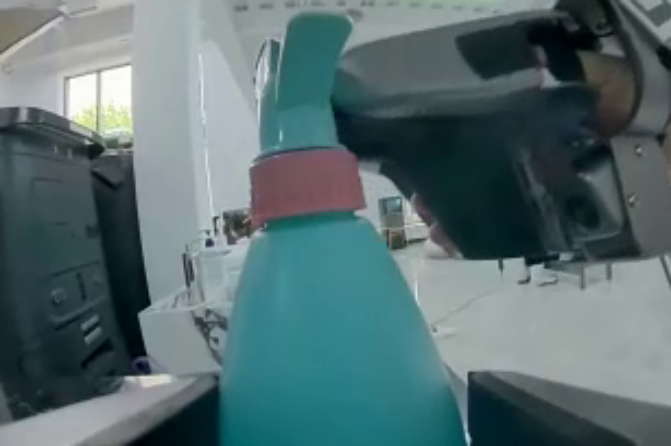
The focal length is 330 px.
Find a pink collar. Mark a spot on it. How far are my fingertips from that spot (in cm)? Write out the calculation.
Where the fingertips would meet: at (361, 369), depth ≈ 11.0 cm
Pink collar: at (302, 189), depth ≈ 10.3 cm
Forward = object depth − fingertip depth = 10.3 − 11.0 = -0.7 cm
Right of the fingertips ≈ -1.9 cm
Down from the fingertips ≈ -6.2 cm
Total distance = √(forward² + right² + down²) = √((-0.7)² + (-1.9)² + (-6.2)²) = 6.5 cm
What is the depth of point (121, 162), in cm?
124.4
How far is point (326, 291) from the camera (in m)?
0.10
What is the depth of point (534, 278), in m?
3.06
